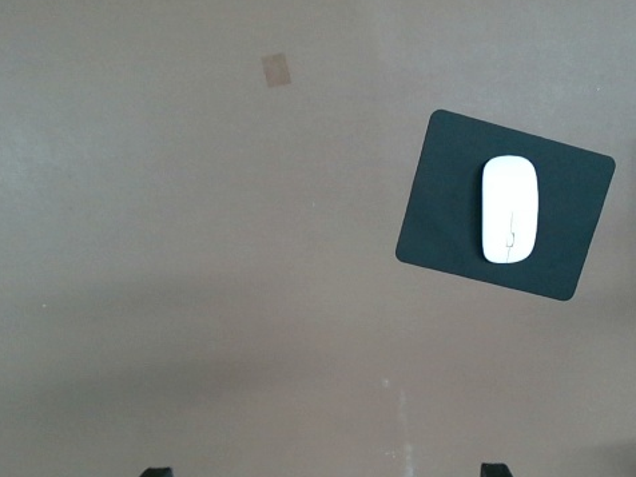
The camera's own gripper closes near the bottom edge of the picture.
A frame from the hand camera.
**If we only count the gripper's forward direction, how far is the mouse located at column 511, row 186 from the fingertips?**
The remaining forward travel before the fingers are even with the mouse located at column 511, row 186 is 389 millimetres.

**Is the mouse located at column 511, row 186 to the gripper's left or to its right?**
In this image, the mouse located at column 511, row 186 sits on the gripper's right.

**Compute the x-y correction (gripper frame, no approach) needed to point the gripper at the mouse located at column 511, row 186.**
The alignment correction needed for the mouse located at column 511, row 186 in gripper coordinates is 165 millimetres to the right and 126 millimetres up.

